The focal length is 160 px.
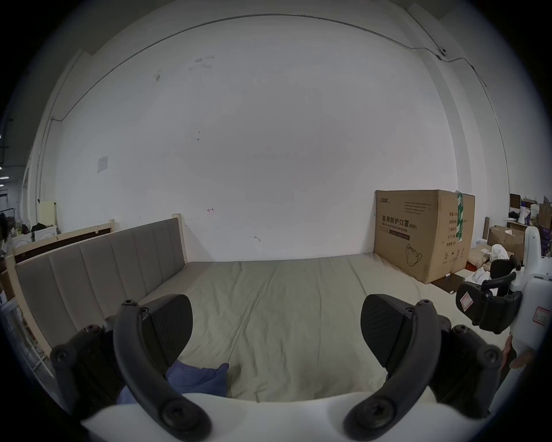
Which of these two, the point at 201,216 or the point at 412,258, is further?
the point at 201,216

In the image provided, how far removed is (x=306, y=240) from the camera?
116.8cm

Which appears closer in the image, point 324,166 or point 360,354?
point 360,354

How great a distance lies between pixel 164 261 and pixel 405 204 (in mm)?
1529

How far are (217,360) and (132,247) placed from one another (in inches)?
25.64

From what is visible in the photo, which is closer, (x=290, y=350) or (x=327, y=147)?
(x=290, y=350)

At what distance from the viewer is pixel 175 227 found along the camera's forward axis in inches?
40.14

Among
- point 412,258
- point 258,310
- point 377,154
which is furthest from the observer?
point 377,154

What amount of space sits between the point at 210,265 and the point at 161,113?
1.380 m

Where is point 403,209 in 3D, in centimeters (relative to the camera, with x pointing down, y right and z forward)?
(-7.8, 79.3, 82.0)

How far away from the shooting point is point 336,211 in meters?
1.145

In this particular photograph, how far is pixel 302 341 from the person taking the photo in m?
0.424

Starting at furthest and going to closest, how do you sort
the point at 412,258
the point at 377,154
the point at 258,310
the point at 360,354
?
the point at 377,154, the point at 412,258, the point at 258,310, the point at 360,354

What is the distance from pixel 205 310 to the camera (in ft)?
1.914

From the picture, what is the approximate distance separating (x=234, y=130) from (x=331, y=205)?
0.895 metres

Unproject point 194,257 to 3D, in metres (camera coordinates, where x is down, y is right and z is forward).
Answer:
(0.282, -0.645, 1.168)

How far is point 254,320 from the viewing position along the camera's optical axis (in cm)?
53.9

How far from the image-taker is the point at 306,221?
1151 mm

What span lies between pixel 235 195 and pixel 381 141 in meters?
1.243

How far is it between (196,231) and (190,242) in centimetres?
10.5

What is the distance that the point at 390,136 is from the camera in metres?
1.035

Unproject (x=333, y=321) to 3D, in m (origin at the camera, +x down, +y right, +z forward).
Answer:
(0.362, 0.208, 0.499)

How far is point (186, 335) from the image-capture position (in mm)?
70
